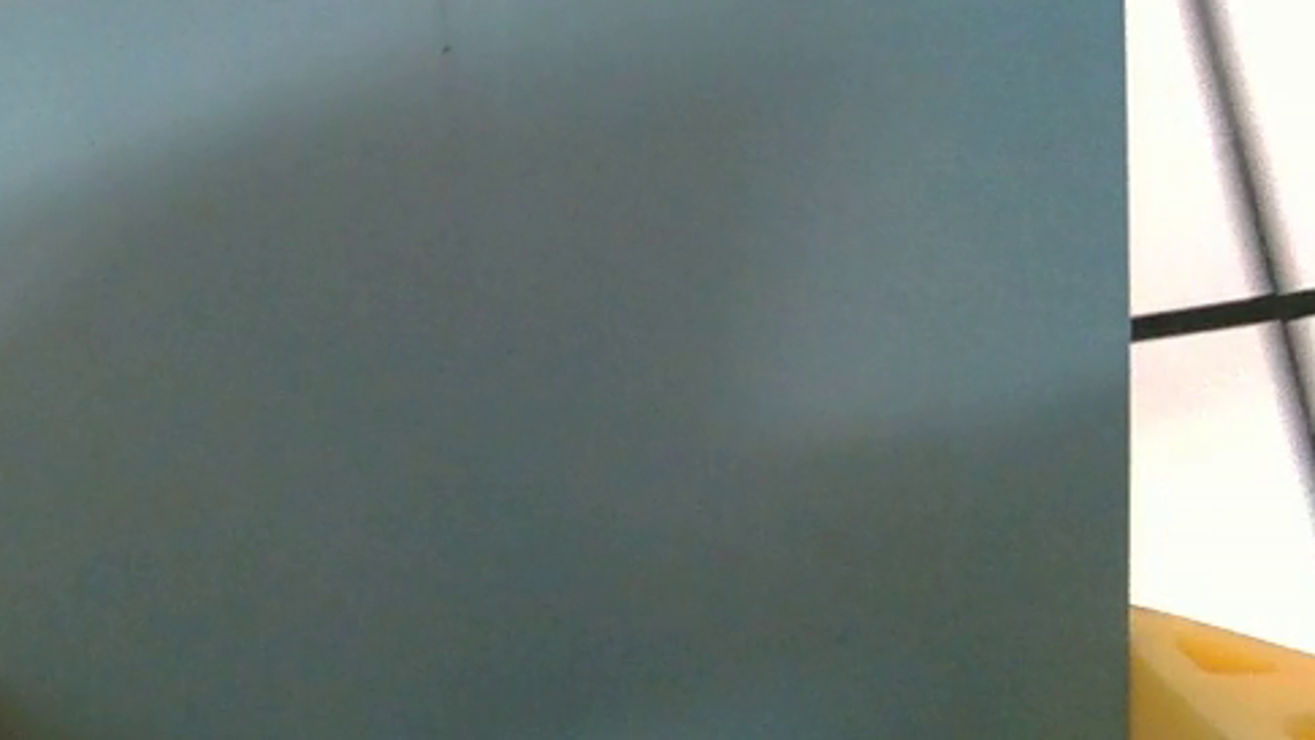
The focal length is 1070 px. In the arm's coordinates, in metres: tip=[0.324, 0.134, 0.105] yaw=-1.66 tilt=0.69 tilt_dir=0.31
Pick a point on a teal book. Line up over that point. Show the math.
Teal book: at (519, 378)
Where the gripper would land: (540, 675)
Offset right in the image ≈ 0.007 m
Offset up in the image ≈ 0.024 m
Image right, in the arm's axes = (cos(yaw), sin(yaw)) = (cos(-1.66), sin(-1.66)) = (-0.089, -0.996)
Image up, in the arm's axes = (-sin(yaw), cos(yaw)) = (0.996, -0.089)
Move = offset right × image right + offset up × image up = 0.007 × (-0.089, -0.996) + 0.024 × (0.996, -0.089) = (0.023, -0.009) m
New position = tip + move = (0.324, 0.134) + (0.023, -0.009) = (0.347, 0.125) m
Distance to move = √(0.023² + (-0.009)²) = 0.025 m
Lined up before the move (within 0.02 m)? 0.025 ≥ 0.02, so no
